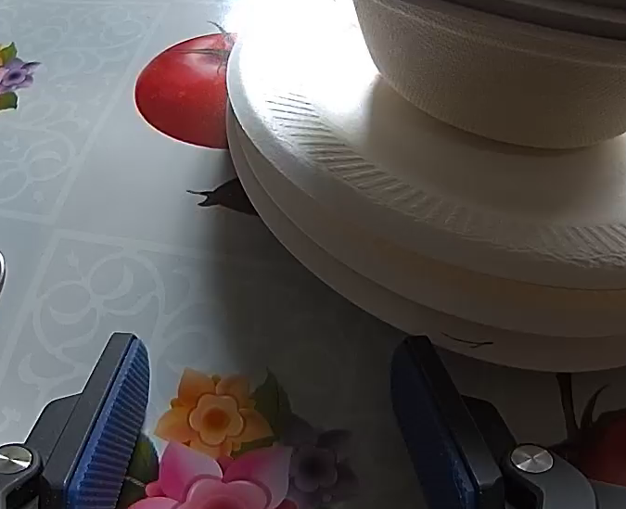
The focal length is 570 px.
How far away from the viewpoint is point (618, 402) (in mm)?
126

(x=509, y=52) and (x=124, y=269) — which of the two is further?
(x=124, y=269)

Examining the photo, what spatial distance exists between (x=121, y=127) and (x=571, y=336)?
0.144m

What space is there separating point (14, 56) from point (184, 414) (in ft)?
0.537

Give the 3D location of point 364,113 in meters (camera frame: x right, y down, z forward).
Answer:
(0.014, -0.037, 0.149)

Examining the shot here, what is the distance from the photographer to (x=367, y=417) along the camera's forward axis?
0.402 ft

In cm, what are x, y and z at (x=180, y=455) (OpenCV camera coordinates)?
(-2.7, 4.3, 11.4)

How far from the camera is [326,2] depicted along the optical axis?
0.647ft

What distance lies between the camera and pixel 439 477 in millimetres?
90

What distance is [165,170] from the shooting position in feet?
0.534

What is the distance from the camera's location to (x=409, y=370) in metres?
0.111

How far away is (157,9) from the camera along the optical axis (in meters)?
0.217

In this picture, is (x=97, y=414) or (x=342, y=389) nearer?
(x=97, y=414)

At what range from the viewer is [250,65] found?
0.157 metres

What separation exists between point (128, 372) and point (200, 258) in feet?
0.150

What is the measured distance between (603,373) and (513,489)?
0.069 meters

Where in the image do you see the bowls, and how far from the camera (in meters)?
(530, 17), 0.097 meters

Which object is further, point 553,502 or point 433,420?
point 433,420

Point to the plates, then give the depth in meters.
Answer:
[491,221], 0.118 meters
